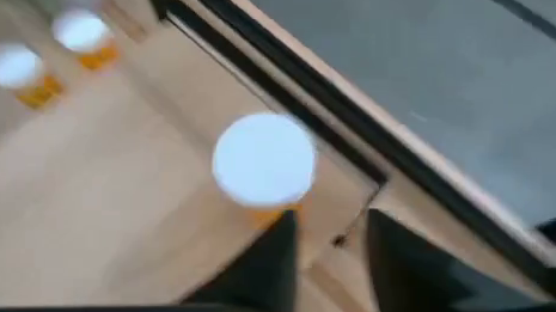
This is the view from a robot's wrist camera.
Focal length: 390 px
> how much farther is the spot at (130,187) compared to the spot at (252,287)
18.0cm
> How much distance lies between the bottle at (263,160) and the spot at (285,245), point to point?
9.1cm
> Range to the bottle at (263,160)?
16.9cm
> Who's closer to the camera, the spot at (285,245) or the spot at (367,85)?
the spot at (285,245)
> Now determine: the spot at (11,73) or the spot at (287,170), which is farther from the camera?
the spot at (11,73)
